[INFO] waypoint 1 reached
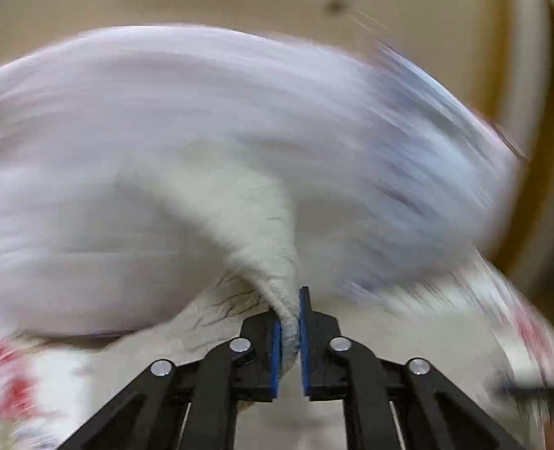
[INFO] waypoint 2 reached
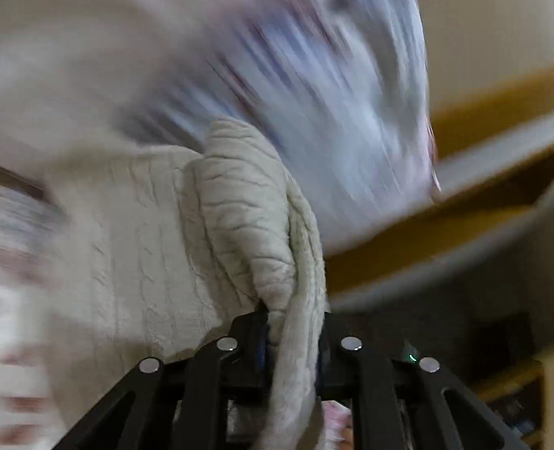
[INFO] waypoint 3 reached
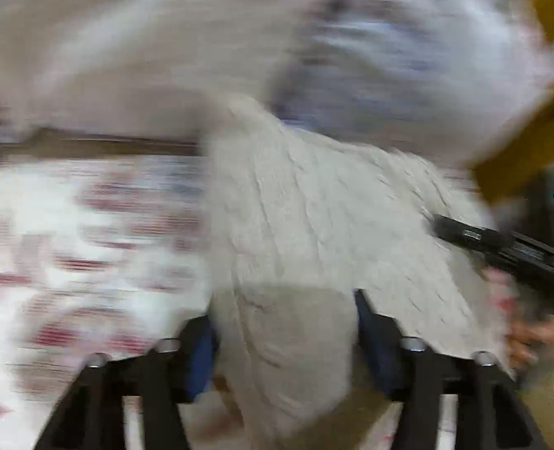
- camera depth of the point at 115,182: 16.0 centimeters
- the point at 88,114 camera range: 14.1 centimeters
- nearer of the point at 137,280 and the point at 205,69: the point at 137,280
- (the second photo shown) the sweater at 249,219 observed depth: 10.5 centimeters
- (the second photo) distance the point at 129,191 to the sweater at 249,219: 11.0 centimeters
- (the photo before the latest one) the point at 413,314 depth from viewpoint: 280.3 centimeters
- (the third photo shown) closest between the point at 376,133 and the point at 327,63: the point at 327,63
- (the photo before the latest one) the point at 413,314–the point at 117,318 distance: 343.5 centimeters
